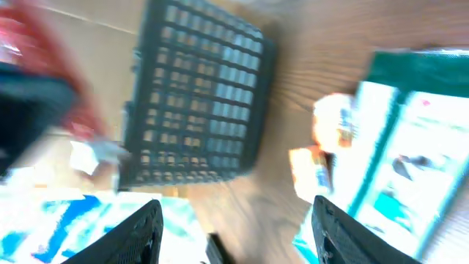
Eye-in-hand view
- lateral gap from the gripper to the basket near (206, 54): Left by 5.2 cm
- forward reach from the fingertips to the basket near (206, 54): 39.5 cm
